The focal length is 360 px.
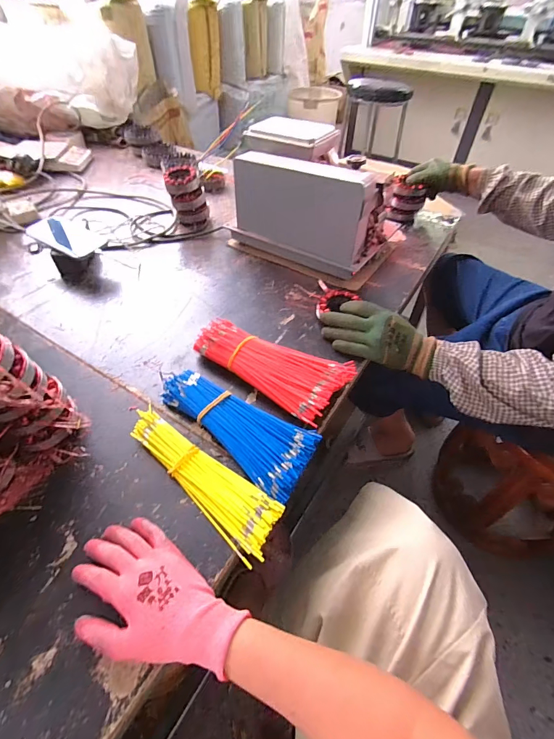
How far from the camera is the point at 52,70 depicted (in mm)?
1249

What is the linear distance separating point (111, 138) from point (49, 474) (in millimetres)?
1366

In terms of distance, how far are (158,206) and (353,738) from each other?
1138 millimetres

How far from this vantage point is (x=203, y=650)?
31.5cm

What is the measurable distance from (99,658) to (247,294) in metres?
0.593

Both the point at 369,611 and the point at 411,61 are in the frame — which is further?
the point at 411,61

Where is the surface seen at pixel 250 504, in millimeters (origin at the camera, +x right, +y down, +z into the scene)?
(-31, 162, 428)

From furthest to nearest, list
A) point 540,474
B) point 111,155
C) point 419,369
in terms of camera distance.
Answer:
point 111,155 → point 540,474 → point 419,369

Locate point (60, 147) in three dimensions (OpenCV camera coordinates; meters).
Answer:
(-0.695, -0.711, 1.146)

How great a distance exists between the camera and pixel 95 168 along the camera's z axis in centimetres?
118.0

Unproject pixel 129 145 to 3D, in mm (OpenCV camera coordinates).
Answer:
(-524, -797, 1272)

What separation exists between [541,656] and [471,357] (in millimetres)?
729

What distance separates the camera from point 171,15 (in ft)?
4.815

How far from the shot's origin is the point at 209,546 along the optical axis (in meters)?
0.408

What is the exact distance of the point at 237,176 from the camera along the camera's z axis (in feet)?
2.443

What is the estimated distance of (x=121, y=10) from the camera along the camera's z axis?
4.341ft

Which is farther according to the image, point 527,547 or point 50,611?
point 527,547

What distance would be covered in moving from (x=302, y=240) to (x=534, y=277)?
1582 mm

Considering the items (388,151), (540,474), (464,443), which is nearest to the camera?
(540,474)

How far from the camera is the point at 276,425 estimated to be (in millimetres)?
492

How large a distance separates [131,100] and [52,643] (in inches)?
70.48

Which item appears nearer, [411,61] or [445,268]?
[445,268]

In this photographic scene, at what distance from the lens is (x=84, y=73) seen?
1.278 metres
